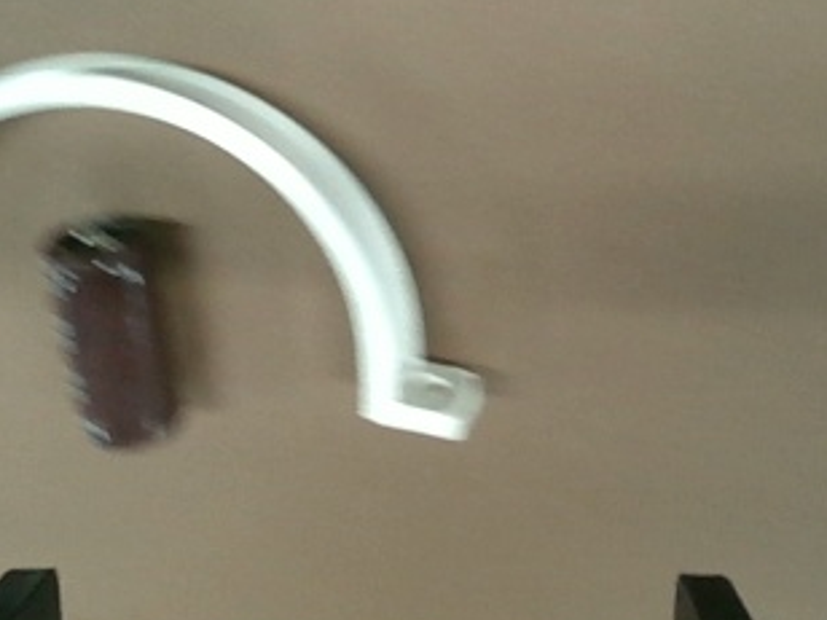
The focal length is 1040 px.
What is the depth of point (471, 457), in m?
0.316
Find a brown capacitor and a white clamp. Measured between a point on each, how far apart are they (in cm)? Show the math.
Brown capacitor: at (114, 328), depth ≈ 28.3 cm
White clamp: at (323, 189), depth ≈ 26.5 cm
Difference in the image plane ≈ 7.0 cm
Depth difference = 28.3 - 26.5 = 1.8 cm
Straight-line distance = √(difference in the image plane² + depth difference²) = √(7.0² + 1.8²) = 7.2 cm
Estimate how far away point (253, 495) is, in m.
0.332
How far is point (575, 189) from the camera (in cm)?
27.7
